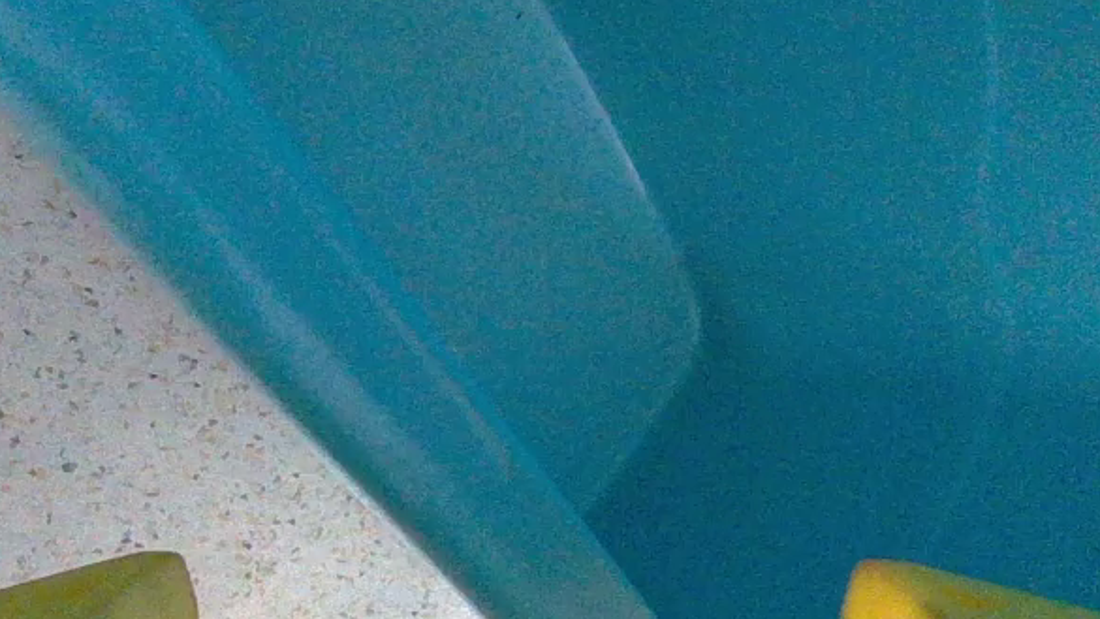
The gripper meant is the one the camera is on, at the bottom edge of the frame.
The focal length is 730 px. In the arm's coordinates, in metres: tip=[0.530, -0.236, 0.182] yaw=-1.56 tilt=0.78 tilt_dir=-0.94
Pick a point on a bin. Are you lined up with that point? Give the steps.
Bin: pixel (649, 221)
Where the gripper would land if it went straight down: (182, 420)
Error right in the image ~ 0.173 m
Error up in the image ~ 0.067 m
Image right, in the arm's axes = (cos(yaw), sin(yaw)) = (cos(-1.56), sin(-1.56)) = (0.011, -1.000)
Image up, in the arm's axes = (-sin(yaw), cos(yaw)) = (1.000, 0.011)
Move = error right * image right + error up * image up = 0.173 * (0.011, -1.000) + 0.067 * (1.000, 0.011) = (0.069, -0.172) m
Goal = tip + move = (0.530, -0.236) + (0.069, -0.172) = (0.599, -0.408) m
Distance to move = sqrt(0.069**2 + (-0.172)**2) = 0.185 m
Lined up (within 0.02 m)? 0.185 >= 0.02, so no
